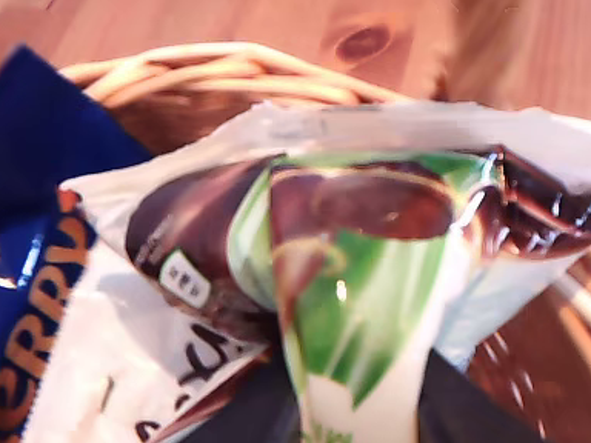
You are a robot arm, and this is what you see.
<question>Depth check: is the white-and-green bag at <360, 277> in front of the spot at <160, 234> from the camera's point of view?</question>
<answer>yes</answer>
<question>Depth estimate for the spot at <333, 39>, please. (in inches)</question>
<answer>14.1 in</answer>
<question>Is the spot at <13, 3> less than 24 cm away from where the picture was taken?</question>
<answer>no</answer>
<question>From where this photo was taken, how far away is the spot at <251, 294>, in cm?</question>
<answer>11.9 cm</answer>
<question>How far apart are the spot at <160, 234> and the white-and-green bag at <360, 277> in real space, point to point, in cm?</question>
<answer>4.5 cm</answer>
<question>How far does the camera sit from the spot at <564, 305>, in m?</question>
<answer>0.147 m</answer>
